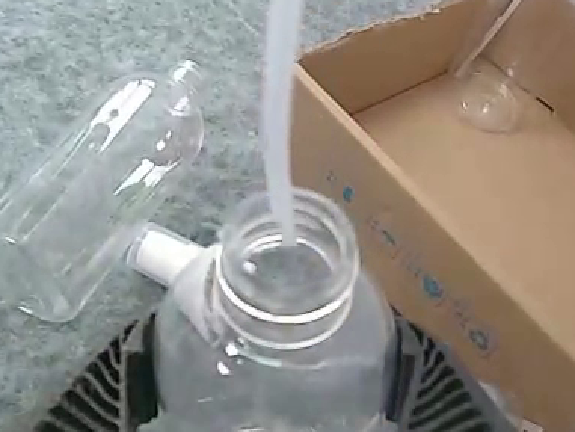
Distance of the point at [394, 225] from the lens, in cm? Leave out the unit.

23.6

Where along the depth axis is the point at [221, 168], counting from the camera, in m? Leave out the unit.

0.284

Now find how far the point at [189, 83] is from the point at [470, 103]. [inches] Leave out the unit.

5.4

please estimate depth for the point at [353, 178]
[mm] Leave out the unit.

243

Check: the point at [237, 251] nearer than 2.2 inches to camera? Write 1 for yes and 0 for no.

0

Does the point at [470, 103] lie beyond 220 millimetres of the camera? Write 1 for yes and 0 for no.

1

